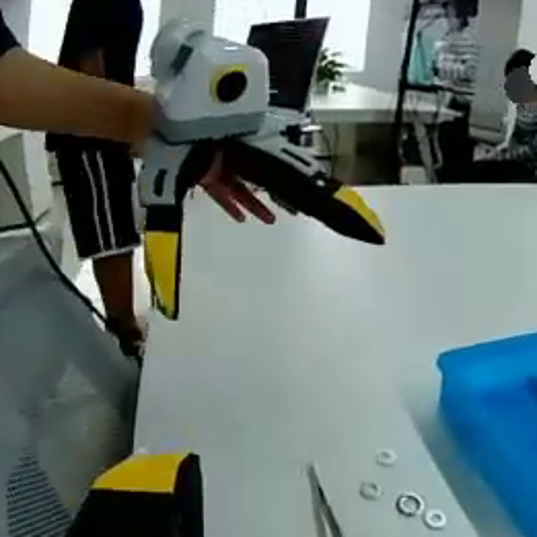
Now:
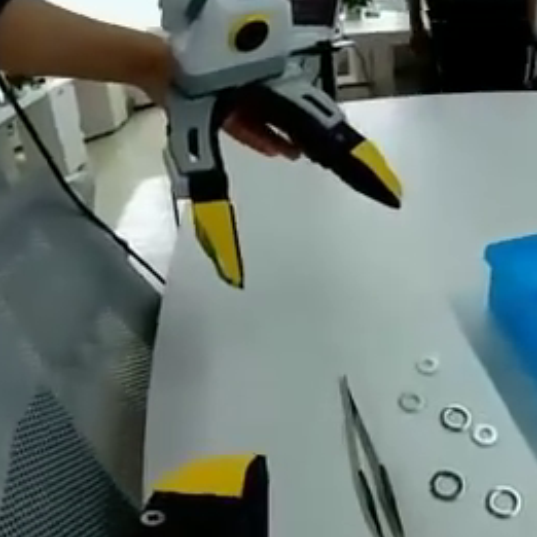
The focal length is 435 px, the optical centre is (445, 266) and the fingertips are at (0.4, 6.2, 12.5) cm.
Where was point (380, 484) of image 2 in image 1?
out of view
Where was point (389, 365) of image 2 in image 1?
[351, 455]
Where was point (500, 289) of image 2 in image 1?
[450, 392]
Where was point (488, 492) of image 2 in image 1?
out of view
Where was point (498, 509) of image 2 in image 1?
out of view
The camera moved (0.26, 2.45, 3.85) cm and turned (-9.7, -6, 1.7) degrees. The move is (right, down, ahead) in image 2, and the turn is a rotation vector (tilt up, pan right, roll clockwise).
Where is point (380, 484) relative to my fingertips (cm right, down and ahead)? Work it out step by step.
Same point in image 1: out of view, so can't triangulate
Estimated depth ≈ 21.4 cm
Right of the camera ≈ -3.5 cm
Down from the camera ≈ 11.8 cm
Offset = (right, down, depth) - fingertips = (-3.5, 11.8, 21.4) - (0.4, 6.2, 12.5) = (-3.9, 5.6, 8.9) cm
Between the fingers? no
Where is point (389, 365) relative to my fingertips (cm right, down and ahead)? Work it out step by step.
Same point in image 1: (351, 455)
Lens distortion: too large to triangulate
Estimated depth ≈ 28.6 cm
Right of the camera = (x - centre x) · depth / focal length = (389 - 445) · 28.6 / 435 = -3.7 cm
Down from the camera = (y - centre y) · depth / focal length = (365 - 266) · 28.6 / 435 = 6.5 cm
Offset = (right, down, depth) - fingertips = (-3.7, 6.5, 28.6) - (0.4, 6.2, 12.5) = (-4.1, 0.3, 16.1) cm
Between the fingers? no
